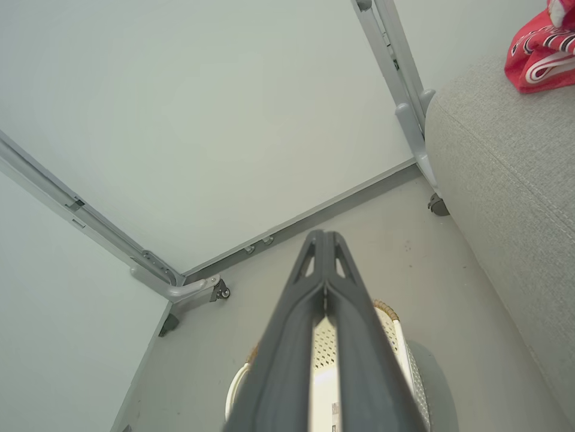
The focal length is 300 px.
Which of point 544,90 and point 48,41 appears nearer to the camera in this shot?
point 544,90

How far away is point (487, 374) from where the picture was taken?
0.426 metres

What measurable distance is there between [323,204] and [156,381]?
74.4cm

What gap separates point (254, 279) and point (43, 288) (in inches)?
21.32

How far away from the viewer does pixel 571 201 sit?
20.5 cm

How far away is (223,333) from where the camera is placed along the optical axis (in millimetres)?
885

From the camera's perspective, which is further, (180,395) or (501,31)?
(180,395)

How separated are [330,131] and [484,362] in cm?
61.1

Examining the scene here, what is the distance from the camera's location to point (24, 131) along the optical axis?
836 mm

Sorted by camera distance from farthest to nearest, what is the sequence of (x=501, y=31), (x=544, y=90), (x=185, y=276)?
(x=185, y=276), (x=501, y=31), (x=544, y=90)

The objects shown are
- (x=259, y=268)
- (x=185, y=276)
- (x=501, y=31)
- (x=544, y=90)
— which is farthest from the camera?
(x=185, y=276)

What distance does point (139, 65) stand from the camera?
0.721 meters

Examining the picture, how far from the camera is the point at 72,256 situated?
0.838m

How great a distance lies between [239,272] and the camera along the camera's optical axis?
1.070 m

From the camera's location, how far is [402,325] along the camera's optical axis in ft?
1.856

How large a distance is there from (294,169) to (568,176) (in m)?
0.684

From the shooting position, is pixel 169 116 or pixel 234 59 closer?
pixel 234 59

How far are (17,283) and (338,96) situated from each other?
0.881 meters

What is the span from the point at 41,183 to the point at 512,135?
3.685 ft

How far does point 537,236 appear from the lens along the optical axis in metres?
0.228

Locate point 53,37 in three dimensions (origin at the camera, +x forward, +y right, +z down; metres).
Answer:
(0.692, -0.537, -0.410)

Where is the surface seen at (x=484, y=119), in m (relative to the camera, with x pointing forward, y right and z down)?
(0.329, 0.236, -0.116)

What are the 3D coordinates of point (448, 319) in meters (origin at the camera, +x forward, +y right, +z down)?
(0.520, 0.299, 0.193)
